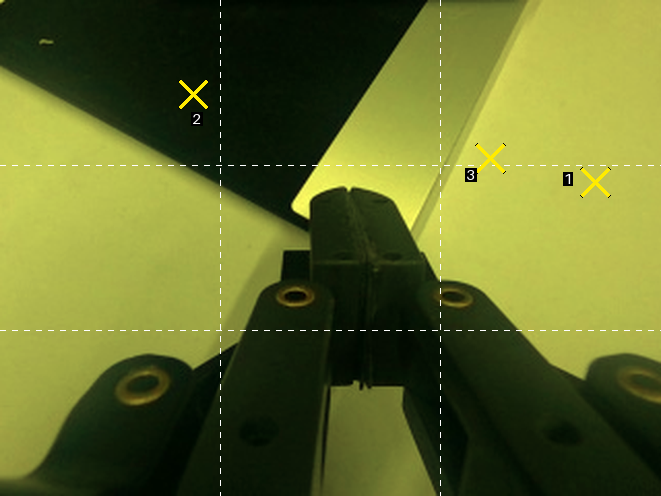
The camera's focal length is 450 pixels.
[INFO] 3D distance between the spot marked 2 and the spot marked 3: 8.8 cm.
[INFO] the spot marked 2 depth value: 12.6 cm.
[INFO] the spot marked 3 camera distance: 13.2 cm.
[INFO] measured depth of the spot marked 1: 13.4 cm.
